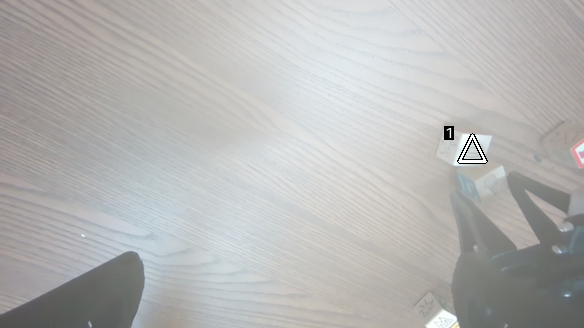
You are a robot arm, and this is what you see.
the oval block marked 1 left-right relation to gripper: Right.
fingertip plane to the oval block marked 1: 173 mm.
